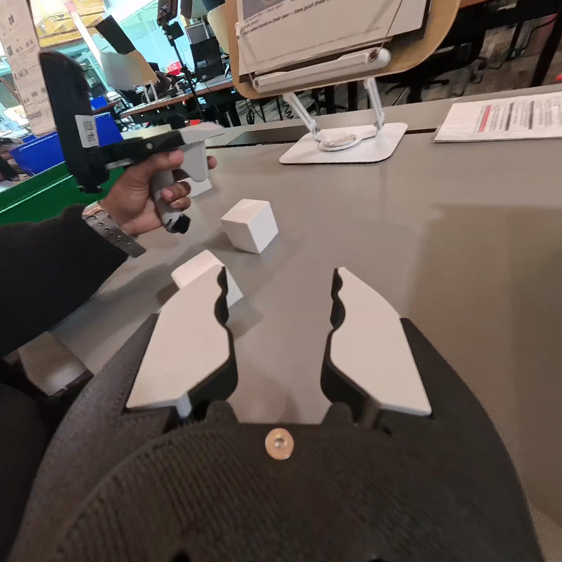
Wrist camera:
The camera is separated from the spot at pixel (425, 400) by 63 millimeters.
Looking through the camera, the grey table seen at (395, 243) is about 267 millimeters away.
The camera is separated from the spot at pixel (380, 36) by 288 millimeters.
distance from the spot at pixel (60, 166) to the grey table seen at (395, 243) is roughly 777 millimeters
